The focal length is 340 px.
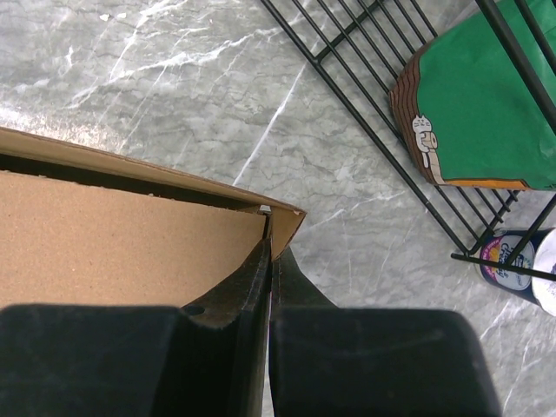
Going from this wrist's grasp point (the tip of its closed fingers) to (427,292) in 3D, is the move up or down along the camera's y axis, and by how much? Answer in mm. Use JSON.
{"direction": "down", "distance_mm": 58}

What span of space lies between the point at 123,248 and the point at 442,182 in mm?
222

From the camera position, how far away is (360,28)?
0.842 feet

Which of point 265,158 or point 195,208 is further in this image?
point 265,158

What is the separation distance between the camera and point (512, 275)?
27.4 centimetres

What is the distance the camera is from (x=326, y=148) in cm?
26.5

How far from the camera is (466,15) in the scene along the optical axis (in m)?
0.30

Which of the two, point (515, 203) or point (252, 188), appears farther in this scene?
point (515, 203)

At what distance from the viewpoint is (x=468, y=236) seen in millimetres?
309

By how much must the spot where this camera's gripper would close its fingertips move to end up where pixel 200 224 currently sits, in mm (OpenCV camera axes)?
(-30, -11, -7)

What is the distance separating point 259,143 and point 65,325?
222 millimetres

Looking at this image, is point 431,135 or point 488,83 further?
point 431,135

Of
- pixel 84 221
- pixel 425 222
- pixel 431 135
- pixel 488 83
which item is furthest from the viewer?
pixel 425 222

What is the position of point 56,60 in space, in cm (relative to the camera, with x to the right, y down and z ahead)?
(-13.9, -8.9, 20.6)

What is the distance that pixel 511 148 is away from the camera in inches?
7.51

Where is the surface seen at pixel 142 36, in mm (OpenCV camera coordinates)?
(-93, -111, 220)

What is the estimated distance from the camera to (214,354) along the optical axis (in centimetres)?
4.9

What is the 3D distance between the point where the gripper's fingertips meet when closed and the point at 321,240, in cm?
12.4

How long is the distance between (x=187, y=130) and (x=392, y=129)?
16.0cm

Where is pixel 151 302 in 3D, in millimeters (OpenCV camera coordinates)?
(-55, 40, 141)

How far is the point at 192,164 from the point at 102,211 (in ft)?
0.35

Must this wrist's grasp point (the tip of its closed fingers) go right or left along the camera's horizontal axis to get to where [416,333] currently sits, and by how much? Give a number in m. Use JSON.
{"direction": "right", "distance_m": 0.018}

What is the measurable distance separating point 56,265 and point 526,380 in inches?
17.09

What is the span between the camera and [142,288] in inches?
5.49

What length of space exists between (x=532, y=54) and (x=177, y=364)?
0.20 m

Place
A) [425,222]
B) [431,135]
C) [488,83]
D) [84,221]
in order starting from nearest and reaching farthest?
[84,221], [488,83], [431,135], [425,222]

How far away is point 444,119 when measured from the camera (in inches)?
8.70
